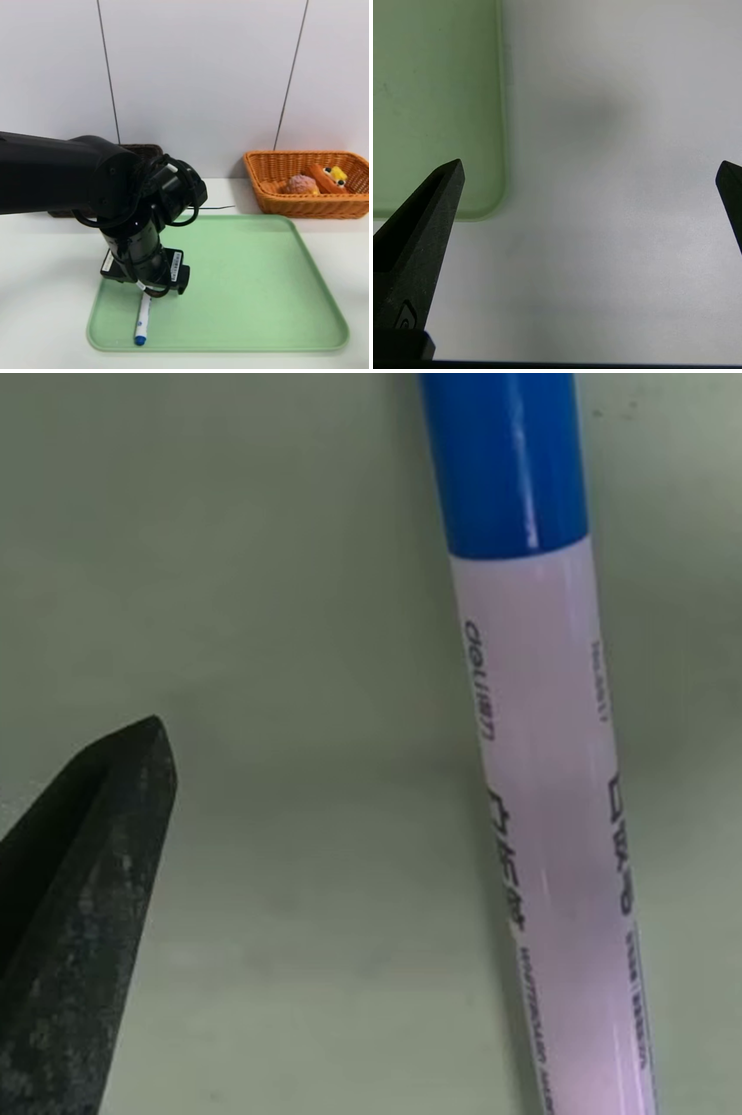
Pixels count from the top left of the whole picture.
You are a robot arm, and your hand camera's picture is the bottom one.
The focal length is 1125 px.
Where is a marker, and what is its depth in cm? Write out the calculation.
Location: (551, 869)
Opposite edges: (476, 724), (610, 708)
Size in pixels = sqrt((610 - 476)**2 + (724 - 708)**2) = 135 px
True size ~ 1.5 cm
Depth = focal length * true size / size in pixels = 1125 * 1.5 / 135 = 12.5 cm
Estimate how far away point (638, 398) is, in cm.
12.3
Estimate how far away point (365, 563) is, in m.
0.132
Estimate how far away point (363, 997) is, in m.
0.159
